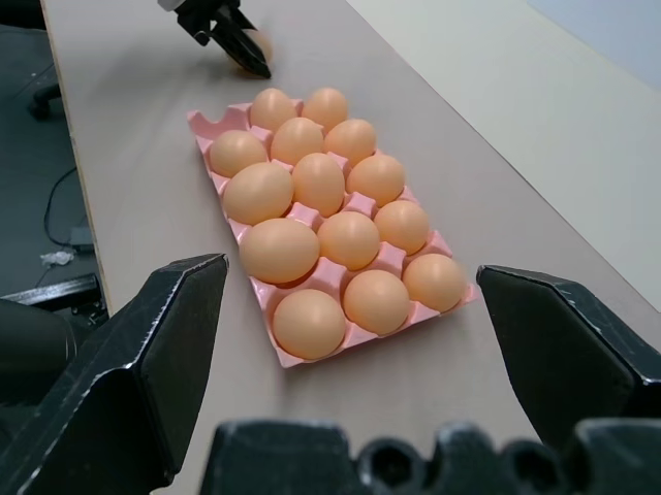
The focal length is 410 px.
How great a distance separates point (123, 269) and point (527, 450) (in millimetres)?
266

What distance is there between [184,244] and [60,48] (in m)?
0.289

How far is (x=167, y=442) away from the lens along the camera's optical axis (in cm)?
6.4

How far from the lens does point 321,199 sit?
285 millimetres

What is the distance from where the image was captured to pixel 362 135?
331 mm

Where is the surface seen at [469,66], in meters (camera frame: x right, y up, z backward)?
(0.195, 0.245, -0.552)

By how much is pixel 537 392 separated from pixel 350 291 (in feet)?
0.568

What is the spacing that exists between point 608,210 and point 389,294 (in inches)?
11.69

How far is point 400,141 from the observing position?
1.362ft

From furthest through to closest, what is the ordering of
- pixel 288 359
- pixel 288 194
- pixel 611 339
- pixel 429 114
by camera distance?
1. pixel 429 114
2. pixel 288 194
3. pixel 288 359
4. pixel 611 339

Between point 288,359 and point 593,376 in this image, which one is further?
point 288,359

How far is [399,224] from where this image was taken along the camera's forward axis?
0.278 metres

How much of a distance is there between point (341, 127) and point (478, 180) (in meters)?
0.154

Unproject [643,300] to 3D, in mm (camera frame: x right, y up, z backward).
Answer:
(257, -44, -328)

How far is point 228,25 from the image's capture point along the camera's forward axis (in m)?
0.390

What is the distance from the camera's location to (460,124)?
1.497 feet

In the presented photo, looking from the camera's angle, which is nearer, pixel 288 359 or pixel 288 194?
pixel 288 359

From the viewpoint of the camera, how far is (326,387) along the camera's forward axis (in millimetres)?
240

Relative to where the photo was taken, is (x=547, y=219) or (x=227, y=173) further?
(x=547, y=219)

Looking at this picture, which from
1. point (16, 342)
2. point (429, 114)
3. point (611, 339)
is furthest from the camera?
point (429, 114)

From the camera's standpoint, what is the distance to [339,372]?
0.811 ft

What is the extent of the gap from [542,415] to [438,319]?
0.701 feet

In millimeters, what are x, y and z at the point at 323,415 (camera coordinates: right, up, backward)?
(-1, -94, -229)
